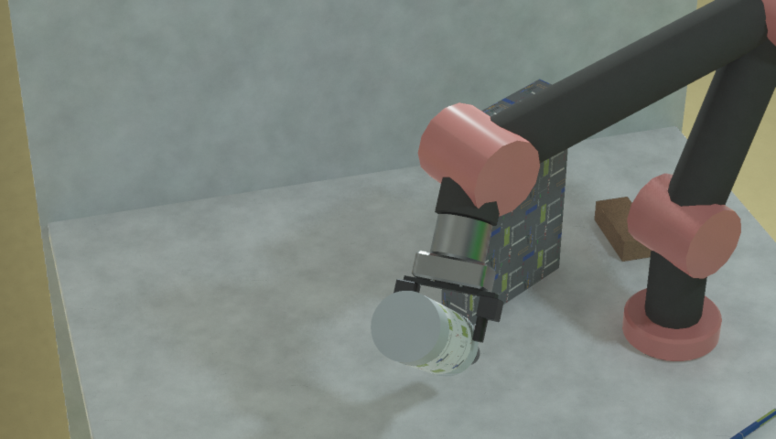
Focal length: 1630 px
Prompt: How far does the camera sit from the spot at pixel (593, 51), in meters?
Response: about 2.47 m

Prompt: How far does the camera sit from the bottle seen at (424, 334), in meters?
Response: about 1.71 m

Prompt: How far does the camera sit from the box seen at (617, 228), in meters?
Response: about 2.29 m

